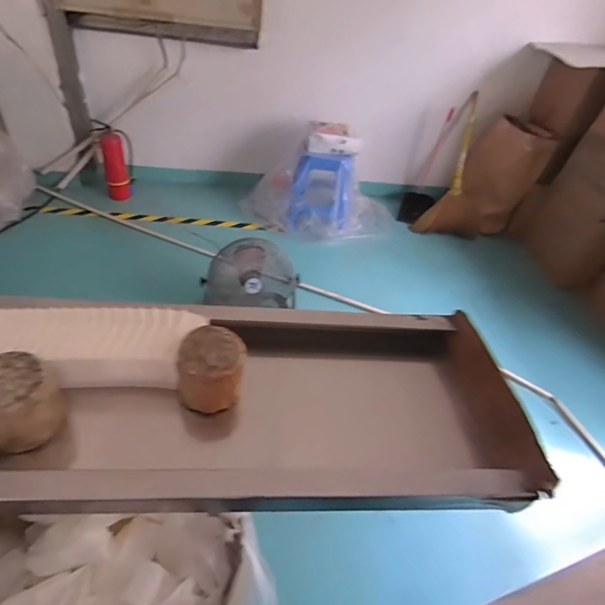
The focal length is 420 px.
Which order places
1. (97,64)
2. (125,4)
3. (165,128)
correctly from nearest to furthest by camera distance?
(125,4) < (97,64) < (165,128)

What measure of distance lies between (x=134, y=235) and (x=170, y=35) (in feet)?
3.680

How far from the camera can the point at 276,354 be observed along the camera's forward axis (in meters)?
0.791

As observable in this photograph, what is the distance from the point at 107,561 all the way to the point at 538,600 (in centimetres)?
124.6

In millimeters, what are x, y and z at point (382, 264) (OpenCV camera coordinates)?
(517, -250, 2729)

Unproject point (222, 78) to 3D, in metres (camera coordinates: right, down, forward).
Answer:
(-0.484, -1.351, 2.442)

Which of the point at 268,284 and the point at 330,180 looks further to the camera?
the point at 330,180

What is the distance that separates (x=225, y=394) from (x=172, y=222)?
2.161 meters

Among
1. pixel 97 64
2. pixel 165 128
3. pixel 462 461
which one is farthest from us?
pixel 165 128

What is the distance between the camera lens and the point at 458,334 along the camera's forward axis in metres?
0.747

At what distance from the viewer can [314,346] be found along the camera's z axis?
798mm

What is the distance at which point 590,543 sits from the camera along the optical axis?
178.7 cm

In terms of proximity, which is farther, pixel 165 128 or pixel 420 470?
pixel 165 128

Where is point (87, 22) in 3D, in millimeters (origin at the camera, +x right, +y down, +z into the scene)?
(-1167, -1518, 2149)

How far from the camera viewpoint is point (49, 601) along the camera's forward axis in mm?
764

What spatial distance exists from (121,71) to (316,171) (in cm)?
128.7

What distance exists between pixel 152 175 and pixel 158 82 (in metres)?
0.545

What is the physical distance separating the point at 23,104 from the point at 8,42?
33.6cm

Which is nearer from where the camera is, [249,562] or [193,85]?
[249,562]

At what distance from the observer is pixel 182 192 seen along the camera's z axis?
8.691ft

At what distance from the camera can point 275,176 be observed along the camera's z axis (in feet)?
8.638

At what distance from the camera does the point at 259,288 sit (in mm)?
1807

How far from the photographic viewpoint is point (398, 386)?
81.0cm
